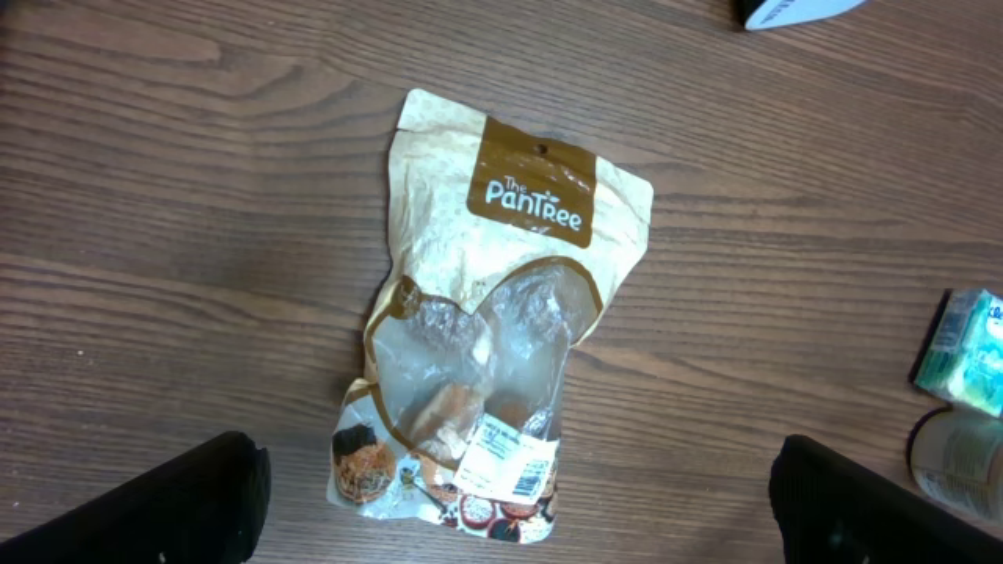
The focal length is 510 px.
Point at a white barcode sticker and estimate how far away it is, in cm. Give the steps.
Pixel: (510, 456)
Endpoints: (466, 450), (547, 481)
Size in the image = sqrt((547 - 466)^2 + (481 - 450)^2) = 87 px
Actual size ≈ 4.6 cm
Distance from the camera = focal length * actual size / size in the image = 510 * 4.6 / 87 = 27.0 cm
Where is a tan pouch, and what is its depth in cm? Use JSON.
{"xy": [502, 315], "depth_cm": 25.9}
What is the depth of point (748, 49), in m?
0.326
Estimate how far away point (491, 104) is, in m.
0.291
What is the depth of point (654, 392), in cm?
32.2
